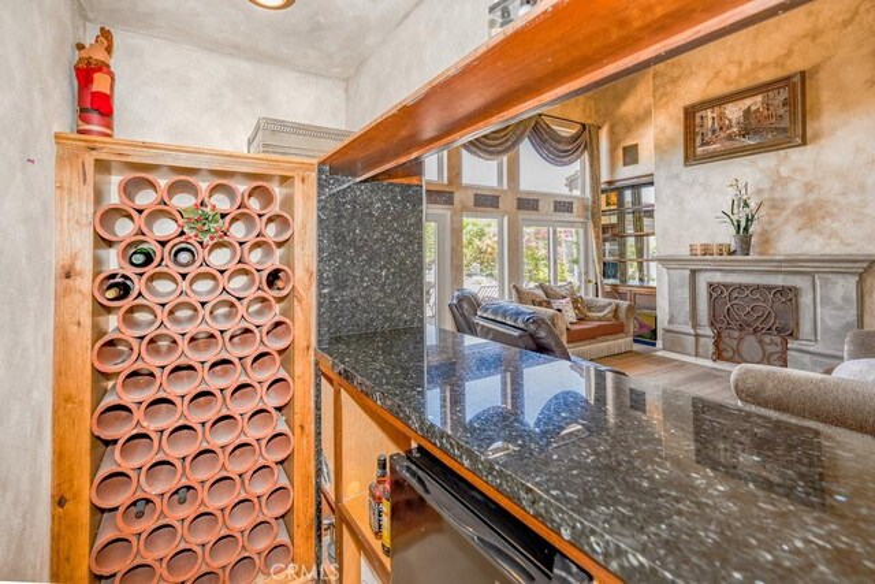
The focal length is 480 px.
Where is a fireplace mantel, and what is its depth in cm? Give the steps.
Position in the image: (796, 271)
Opposite edges: (662, 296), (862, 301)
Size in pixels = √((862 - 662)² + (301 - 296)²) = 200 px
Physical size ≈ 175.7 cm
Distance from the camera = focal length × physical size / size in pixels = 480 × 175.7 / 200 = 421.7 cm
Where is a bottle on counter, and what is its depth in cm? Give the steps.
Position in the image: (378, 497)
Opposite edges: (375, 536), (382, 454)
Size in pixels = √((382 - 375)² + (536 - 454)²) = 82 px
Physical size ≈ 24.5 cm
Distance from the camera = focal length × physical size / size in pixels = 480 × 24.5 / 82 = 143.4 cm
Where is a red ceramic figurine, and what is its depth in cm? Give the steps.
Position in the image: (95, 86)
Opposite edges: (93, 134), (101, 26)
Size in pixels = √((101 - 93)² + (134 - 26)²) = 108 px
Physical size ≈ 37.5 cm
Distance from the camera = focal length × physical size / size in pixels = 480 × 37.5 / 108 = 166.7 cm
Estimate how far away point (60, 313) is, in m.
1.520
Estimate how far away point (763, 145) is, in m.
4.605
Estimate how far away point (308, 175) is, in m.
1.841
